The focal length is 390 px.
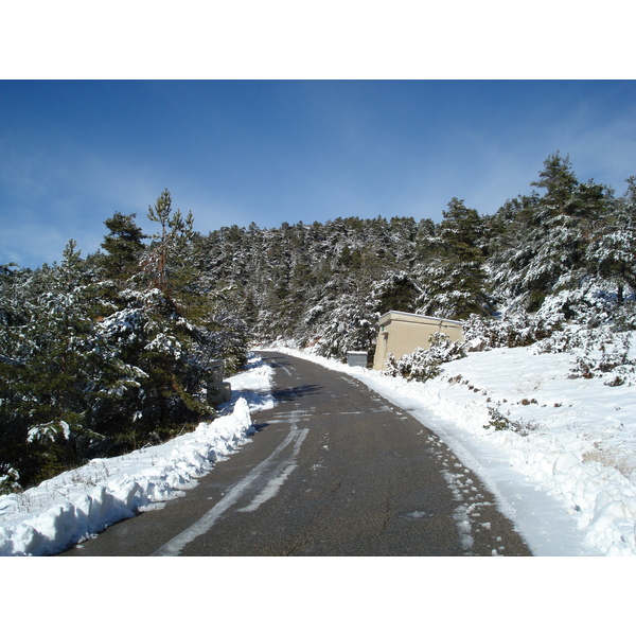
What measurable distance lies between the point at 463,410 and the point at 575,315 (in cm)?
1323

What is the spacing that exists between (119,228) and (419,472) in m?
28.9

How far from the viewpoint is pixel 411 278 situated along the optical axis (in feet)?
116

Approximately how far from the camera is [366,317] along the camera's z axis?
1312 inches

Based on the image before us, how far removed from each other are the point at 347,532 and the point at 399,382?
14337mm

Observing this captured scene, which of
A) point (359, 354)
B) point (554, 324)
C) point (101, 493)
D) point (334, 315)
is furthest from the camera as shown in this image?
point (334, 315)

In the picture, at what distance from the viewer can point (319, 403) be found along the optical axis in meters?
13.7

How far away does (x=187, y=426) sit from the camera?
36.4 feet

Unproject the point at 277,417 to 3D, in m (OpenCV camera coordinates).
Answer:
(-1.22, 2.96, 11.52)

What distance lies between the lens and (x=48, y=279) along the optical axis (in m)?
9.51

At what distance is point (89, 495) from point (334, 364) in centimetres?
2841

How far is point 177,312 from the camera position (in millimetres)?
11844

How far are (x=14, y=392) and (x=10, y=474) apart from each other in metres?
1.94

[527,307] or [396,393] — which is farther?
[527,307]

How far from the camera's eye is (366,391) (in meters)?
16.2

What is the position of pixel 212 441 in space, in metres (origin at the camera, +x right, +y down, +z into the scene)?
(-2.10, 2.46, 7.69)

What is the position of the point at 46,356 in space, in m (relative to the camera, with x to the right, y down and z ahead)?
(-6.37, 0.91, 9.05)

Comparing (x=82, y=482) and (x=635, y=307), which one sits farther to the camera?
(x=635, y=307)

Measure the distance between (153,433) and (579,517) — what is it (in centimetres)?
1025

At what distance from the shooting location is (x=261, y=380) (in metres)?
21.8

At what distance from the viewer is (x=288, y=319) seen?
64562 mm

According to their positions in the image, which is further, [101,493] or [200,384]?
[200,384]

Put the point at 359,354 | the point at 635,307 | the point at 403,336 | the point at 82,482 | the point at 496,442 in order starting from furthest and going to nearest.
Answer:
the point at 359,354, the point at 403,336, the point at 635,307, the point at 496,442, the point at 82,482
